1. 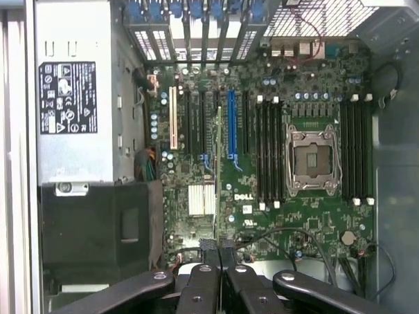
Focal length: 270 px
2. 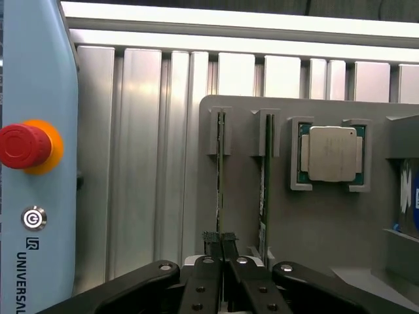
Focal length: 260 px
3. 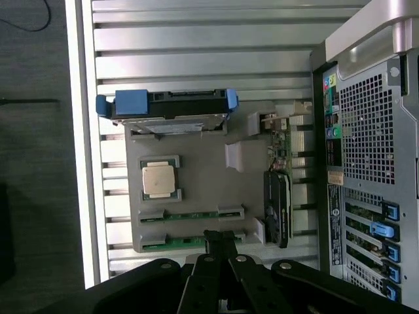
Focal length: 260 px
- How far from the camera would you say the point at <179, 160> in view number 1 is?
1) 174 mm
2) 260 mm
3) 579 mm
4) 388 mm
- 4
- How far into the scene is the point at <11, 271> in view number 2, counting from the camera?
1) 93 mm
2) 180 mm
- 2
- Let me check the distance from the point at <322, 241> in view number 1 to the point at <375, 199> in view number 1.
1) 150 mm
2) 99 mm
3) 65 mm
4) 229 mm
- 2
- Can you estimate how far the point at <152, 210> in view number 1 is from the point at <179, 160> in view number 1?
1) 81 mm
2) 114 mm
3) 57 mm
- 2
